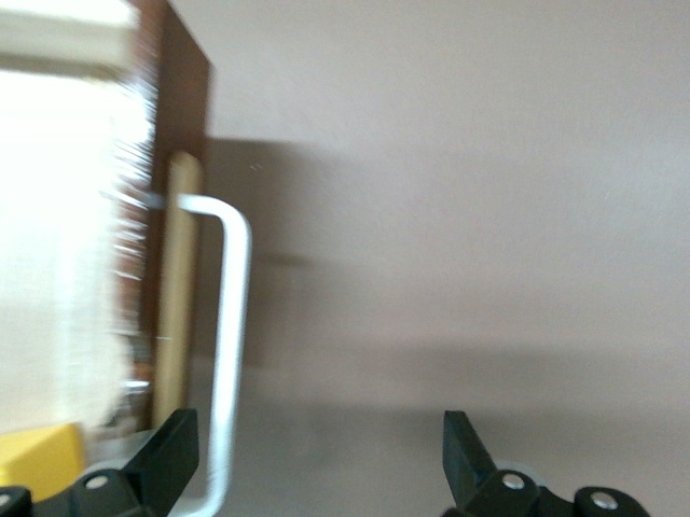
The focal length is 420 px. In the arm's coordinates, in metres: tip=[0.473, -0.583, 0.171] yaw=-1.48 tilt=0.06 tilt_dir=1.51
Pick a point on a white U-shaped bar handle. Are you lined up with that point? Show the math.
White U-shaped bar handle: at (235, 226)
Where the gripper would land: (349, 320)
Error right in the picture: about -0.049 m
Error up in the picture: about 0.078 m
Picture right, in the arm's axes = (cos(yaw), sin(yaw)) = (cos(-1.48), sin(-1.48)) = (0.091, -0.996)
Picture up, in the arm's axes = (-sin(yaw), cos(yaw)) = (0.996, 0.091)
Move = error right * picture right + error up * picture up = -0.049 * (0.091, -0.996) + 0.078 * (0.996, 0.091) = (0.073, 0.056) m
Target = tip + move = (0.473, -0.583) + (0.073, 0.056) = (0.546, -0.527) m
Distance to move = sqrt(0.073^2 + 0.056^2) = 0.092 m
Lined up (within 0.02 m)? 0.092 >= 0.02, so no
